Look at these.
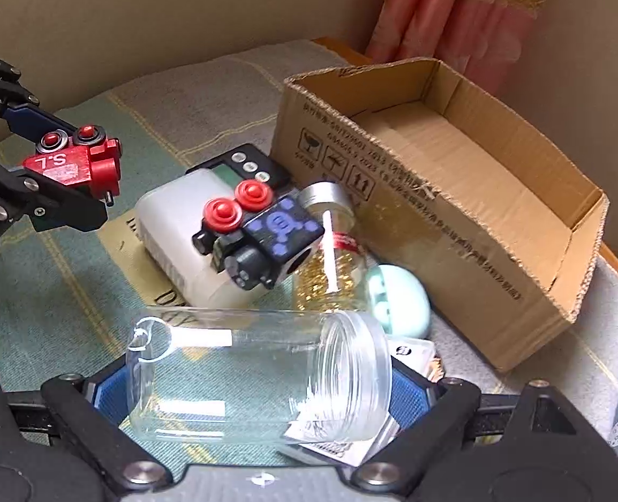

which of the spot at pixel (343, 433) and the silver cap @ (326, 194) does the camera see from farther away the silver cap @ (326, 194)
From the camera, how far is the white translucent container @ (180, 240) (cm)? Its depth is about 21.4 centimeters.
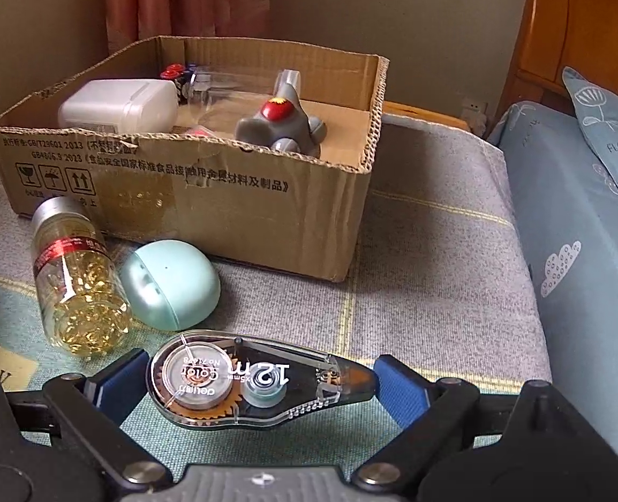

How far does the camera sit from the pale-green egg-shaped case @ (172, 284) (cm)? Somewhere near 19.5 centimeters.
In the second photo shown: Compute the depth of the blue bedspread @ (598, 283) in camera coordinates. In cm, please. The camera is 52.2 centimeters from the blue bedspread @ (598, 283).
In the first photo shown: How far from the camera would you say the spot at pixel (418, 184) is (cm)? Depth: 24.1 centimeters.
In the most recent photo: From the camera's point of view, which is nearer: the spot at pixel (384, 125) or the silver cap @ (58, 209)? I'd say the silver cap @ (58, 209).
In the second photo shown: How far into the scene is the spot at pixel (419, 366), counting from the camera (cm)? Close to 20.3 centimeters.
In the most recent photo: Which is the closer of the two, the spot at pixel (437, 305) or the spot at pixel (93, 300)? The spot at pixel (93, 300) is the nearer one.
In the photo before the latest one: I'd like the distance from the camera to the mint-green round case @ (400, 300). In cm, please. I'd estimate 25.1 centimeters.
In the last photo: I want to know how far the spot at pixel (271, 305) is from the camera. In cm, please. About 22.2 centimeters.
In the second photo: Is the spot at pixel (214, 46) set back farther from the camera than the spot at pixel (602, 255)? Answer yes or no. No.
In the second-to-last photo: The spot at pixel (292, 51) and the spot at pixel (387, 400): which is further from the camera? That would be the spot at pixel (292, 51).
